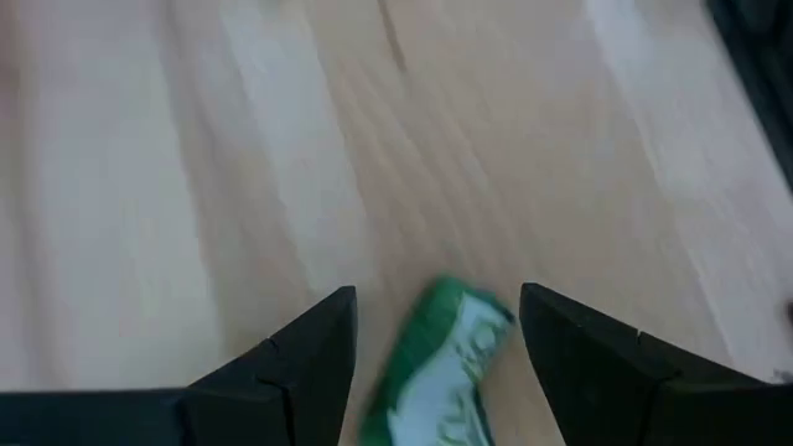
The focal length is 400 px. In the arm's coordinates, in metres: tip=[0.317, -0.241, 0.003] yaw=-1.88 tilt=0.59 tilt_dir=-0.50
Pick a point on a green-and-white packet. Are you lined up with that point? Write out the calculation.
Green-and-white packet: at (425, 413)
Spot straight below the gripper: (437, 297)
Offset right in the picture ≈ -0.004 m
Offset up in the picture ≈ -0.029 m
Picture right, in the arm's axes = (cos(yaw), sin(yaw)) = (cos(-1.88), sin(-1.88)) = (-0.304, -0.953)
Picture up, in the arm's axes = (-sin(yaw), cos(yaw)) = (0.953, -0.304)
Move = offset right * picture right + offset up * picture up = -0.004 * (-0.304, -0.953) + (-0.029) * (0.953, -0.304) = (-0.026, 0.013) m
New position = tip + move = (0.317, -0.241) + (-0.026, 0.013) = (0.291, -0.228) m
Length of the move = sqrt((-0.026)^2 + 0.013^2) = 0.029 m
Lined up (within 0.02 m)? 0.029 >= 0.02, so no
